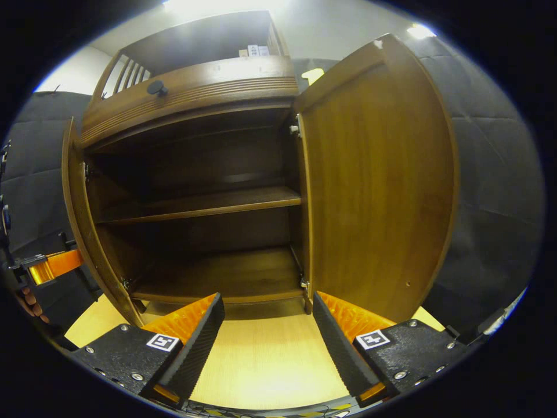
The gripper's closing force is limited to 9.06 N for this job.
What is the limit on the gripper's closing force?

The gripper's closing force is limited to 9.06 N.

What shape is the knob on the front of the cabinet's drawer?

The drawer knob is round.

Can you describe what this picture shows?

A wide-angle view shows a dark brown wooden cabinet with its doors open and empty shelves inside, with black and orange gripper fingers in front of it.

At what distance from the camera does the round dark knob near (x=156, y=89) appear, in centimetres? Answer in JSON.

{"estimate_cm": 23.1}

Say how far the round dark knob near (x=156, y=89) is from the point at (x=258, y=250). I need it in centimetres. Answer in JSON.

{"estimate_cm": 67.1}

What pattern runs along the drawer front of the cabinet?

Horizontal grooves

